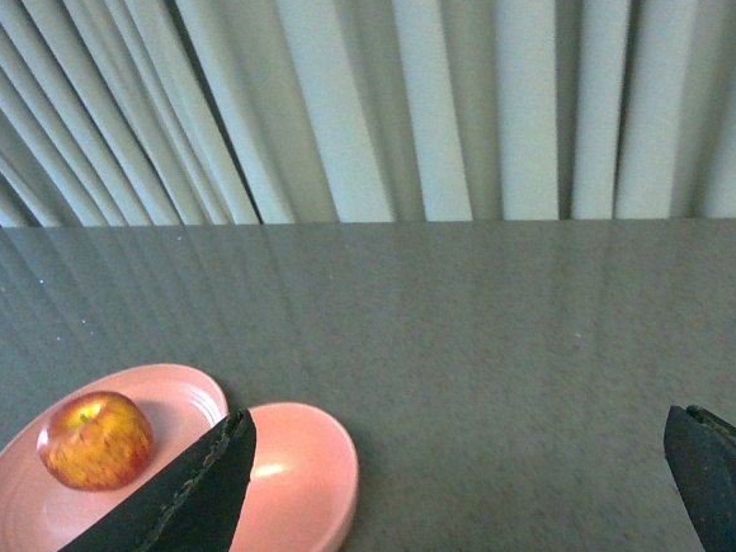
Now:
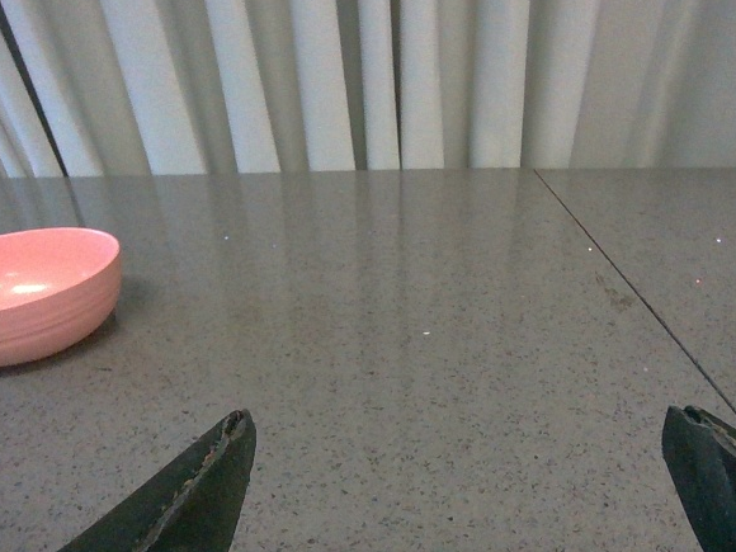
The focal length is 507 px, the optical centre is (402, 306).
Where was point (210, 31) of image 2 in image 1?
[404, 79]
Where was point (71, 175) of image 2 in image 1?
[266, 223]
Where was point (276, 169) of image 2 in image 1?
[467, 217]
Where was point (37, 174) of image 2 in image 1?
[237, 221]
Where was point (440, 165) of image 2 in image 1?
[665, 214]
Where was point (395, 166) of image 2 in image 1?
[606, 214]
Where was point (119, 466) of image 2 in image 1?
out of view
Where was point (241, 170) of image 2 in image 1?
[430, 218]
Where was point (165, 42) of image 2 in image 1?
[357, 98]
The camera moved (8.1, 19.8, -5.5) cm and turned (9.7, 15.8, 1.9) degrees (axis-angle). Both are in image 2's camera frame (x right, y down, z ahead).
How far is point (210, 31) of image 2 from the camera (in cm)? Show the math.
Match in image 1: (404, 79)
Lens distortion: small
With the camera's turn undone = (404, 79) rotated by (-9.7, -15.8, -1.9) degrees = (258, 172)
Parallax in y = 172 - 31 = 141 px
Pixels from centre = 172 - 306 = -134 px
Depth = (focal length · move down - pixels from centre · move ahead) / parallax = (507 · 19.8 - (-134) · (-5.5)) / 141 = (10038.6 - 737) / 141 = 9301.6 / 141 = 66.0 cm
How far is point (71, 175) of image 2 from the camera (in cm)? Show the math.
Match in image 1: (266, 223)
Lens distortion: small
With the camera's turn undone = (266, 223) rotated by (-9.7, -15.8, -1.9) degrees = (101, 313)
Parallax in y = 313 - 175 = 138 px
Pixels from centre = 313 - 306 = 7 px
Depth = (focal length · move down - pixels from centre · move ahead) / parallax = (507 · 19.8 - 7 · (-5.5)) / 138 = (10038.6 - (-38.5)) / 138 = 10077.1 / 138 = 73.0 cm
